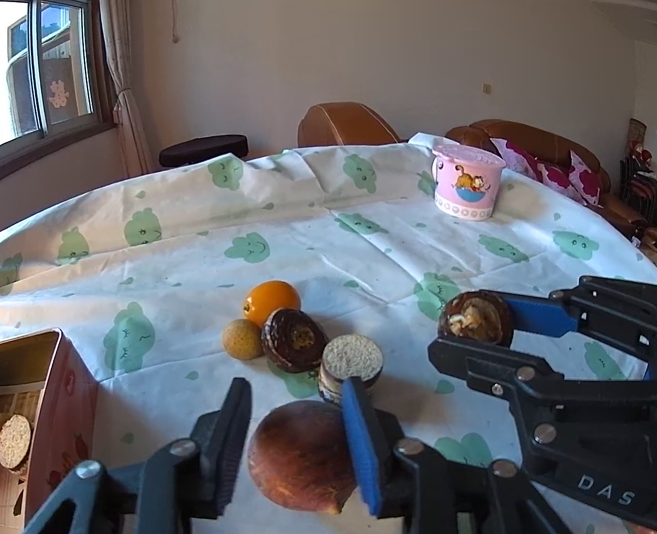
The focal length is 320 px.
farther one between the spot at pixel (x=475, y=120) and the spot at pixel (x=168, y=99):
The spot at pixel (x=475, y=120)
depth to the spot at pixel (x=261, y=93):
212 cm
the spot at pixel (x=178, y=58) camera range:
185 cm
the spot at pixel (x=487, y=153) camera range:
40 cm
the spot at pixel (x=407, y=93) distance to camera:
226 cm
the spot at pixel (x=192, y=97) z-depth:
203 cm
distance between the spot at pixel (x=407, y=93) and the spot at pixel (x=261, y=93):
113 cm
